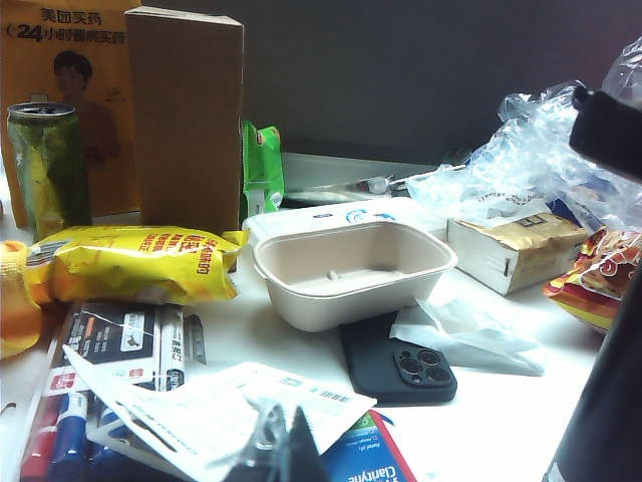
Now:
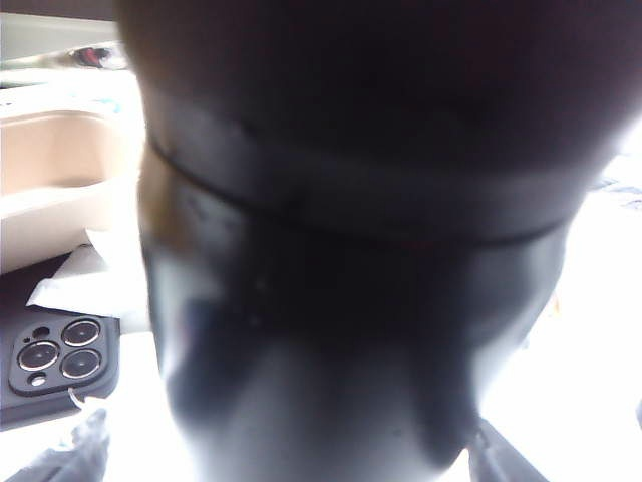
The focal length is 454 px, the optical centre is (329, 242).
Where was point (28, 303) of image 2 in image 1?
[390, 336]
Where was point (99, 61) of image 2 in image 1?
[369, 188]
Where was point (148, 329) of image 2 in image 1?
[459, 364]
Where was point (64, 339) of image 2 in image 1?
[421, 360]
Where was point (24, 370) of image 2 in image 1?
[407, 373]
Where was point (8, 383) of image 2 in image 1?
[401, 378]
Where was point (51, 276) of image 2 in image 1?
[396, 323]
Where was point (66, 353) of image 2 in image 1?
[426, 368]
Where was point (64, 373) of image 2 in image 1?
[430, 378]
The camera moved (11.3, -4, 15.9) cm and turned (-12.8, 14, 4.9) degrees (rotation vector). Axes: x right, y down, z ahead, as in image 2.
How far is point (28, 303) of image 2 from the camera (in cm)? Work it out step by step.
Match in image 1: (390, 336)
Lens distortion: small
Without the rotation = (390, 336) rotated by (12.8, -14, -4.9) degrees = (281, 232)
Parallax in x = 281 - 28 = 253 px
Pixels from centre = 281 - 329 = -48 px
Depth = (focal length * move right - pixels from centre * move ahead) / parallax = (454 * 11.3 - (-48) * 15.9) / 253 = (5130.2 - (-763.2)) / 253 = 5893.4 / 253 = 23.3 cm
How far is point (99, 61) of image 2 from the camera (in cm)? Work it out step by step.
Match in image 1: (369, 188)
Lens distortion: small
Without the rotation = (369, 188) rotated by (12.8, -14, -4.9) degrees = (246, 80)
Parallax in x = 246 - 99 = 147 px
Pixels from centre = 246 - 329 = -83 px
Depth = (focal length * move right - pixels from centre * move ahead) / parallax = (454 * 11.3 - (-83) * 15.9) / 147 = (5130.2 - (-1319.7)) / 147 = 6449.9 / 147 = 43.9 cm
